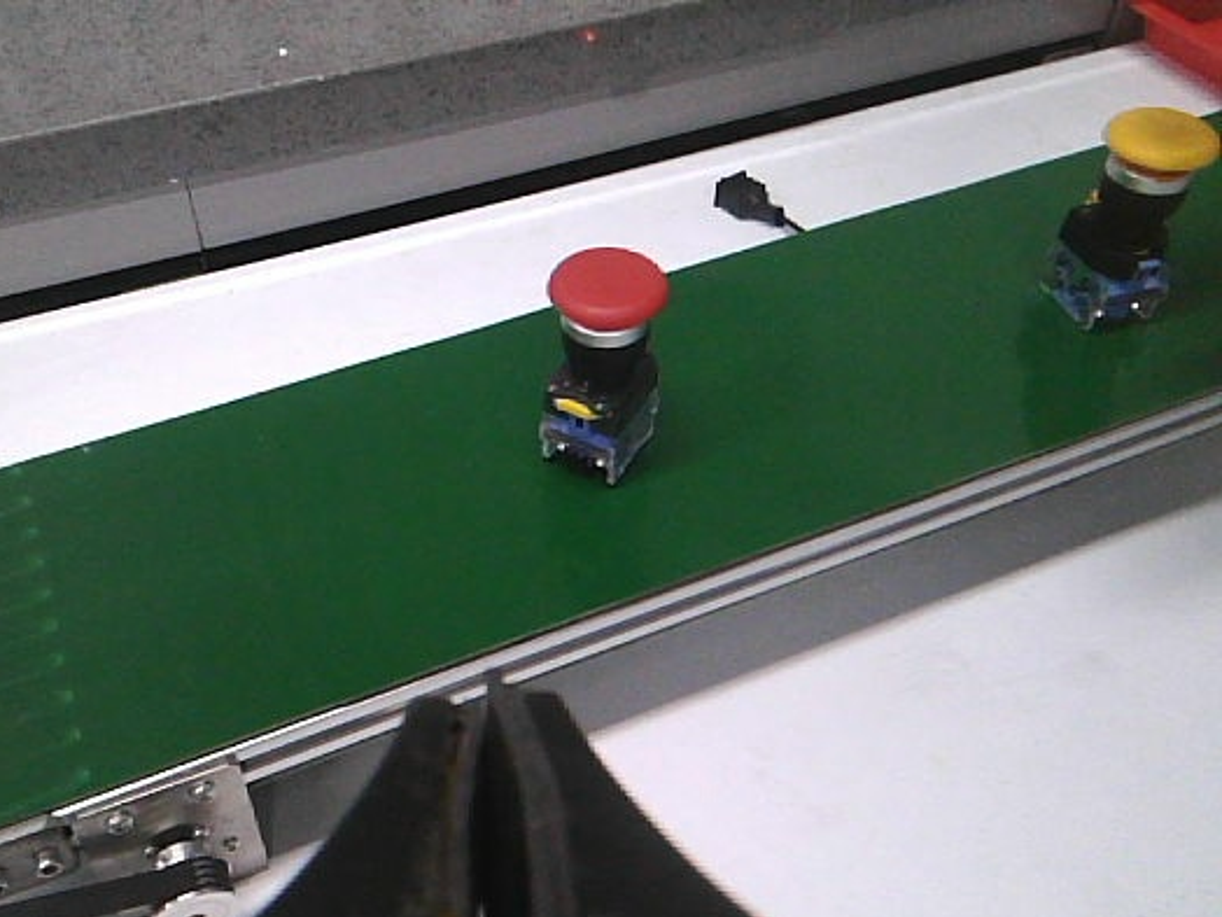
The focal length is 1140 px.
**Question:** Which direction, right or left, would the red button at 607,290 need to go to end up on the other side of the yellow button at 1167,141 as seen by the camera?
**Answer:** Right.

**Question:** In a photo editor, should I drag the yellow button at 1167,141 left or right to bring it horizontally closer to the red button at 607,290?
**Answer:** Left.

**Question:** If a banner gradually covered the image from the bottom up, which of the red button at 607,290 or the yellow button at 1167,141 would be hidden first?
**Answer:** The red button.

